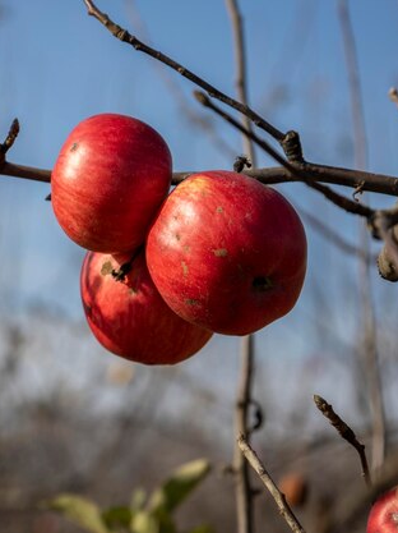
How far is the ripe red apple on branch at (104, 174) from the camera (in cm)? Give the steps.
Edge pixels: (109, 112), (109, 253)
True span ≈ 6.3 cm
Span in the image = 253 − 112 = 141 px
Focal length ≈ 1920 px
Depth = focal length × true span ÷ span in the image = 1920 × 6.3 ÷ 141 = 85.8 cm
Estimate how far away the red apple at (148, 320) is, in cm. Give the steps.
Edge pixels: (86, 253), (181, 362)
True span ≈ 6.7 cm
Span in the image = √((181 − 86)² + (362 − 253)²) = 145 px
Depth = focal length × true span ÷ span in the image = 1920 × 6.7 ÷ 145 = 88.7 cm
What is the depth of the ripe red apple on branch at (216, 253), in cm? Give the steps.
Edge pixels: (226, 170), (227, 335)
True span ≈ 7.1 cm
Span in the image = √((227 − 226)² + (335 − 170)²) = 165 px
Depth = focal length × true span ÷ span in the image = 1920 × 7.1 ÷ 165 = 82.6 cm
